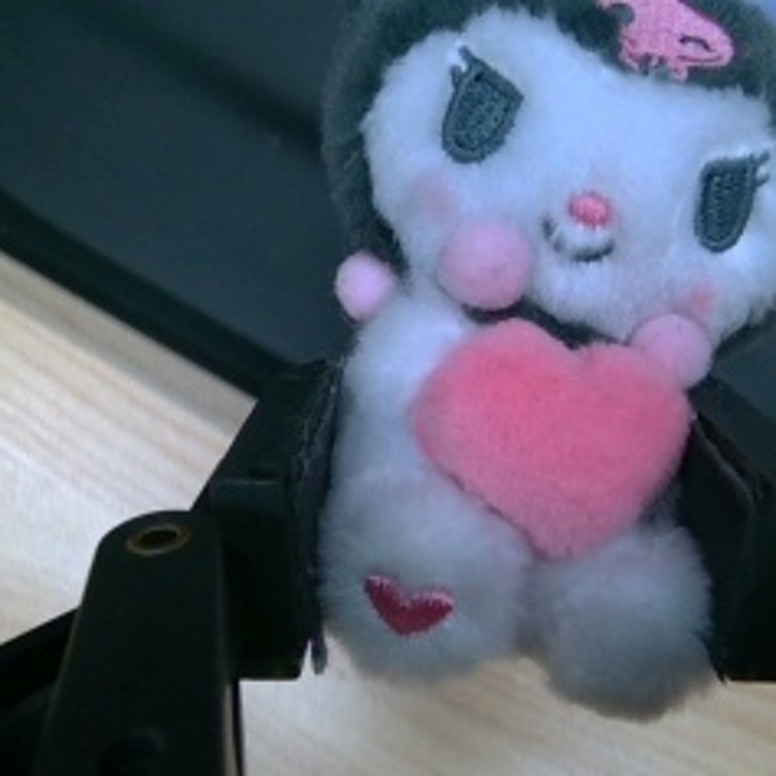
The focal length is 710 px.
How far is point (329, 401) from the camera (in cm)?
9.4
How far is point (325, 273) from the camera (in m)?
0.186
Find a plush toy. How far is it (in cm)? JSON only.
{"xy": [581, 145], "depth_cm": 7.2}
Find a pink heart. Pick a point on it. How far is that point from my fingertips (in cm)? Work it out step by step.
Where the fingertips would meet: at (490, 434), depth ≈ 11.2 cm
Pink heart: at (554, 424), depth ≈ 7.2 cm
Forward = object depth - fingertip depth = 7.2 - 11.2 = -4.0 cm
Right of the fingertips ≈ 0.3 cm
Down from the fingertips ≈ -0.3 cm
Total distance = √(forward² + right² + down²) = √((-4.0)² + 0.3² + (-0.3)²) = 4.0 cm
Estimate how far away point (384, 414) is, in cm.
8.1
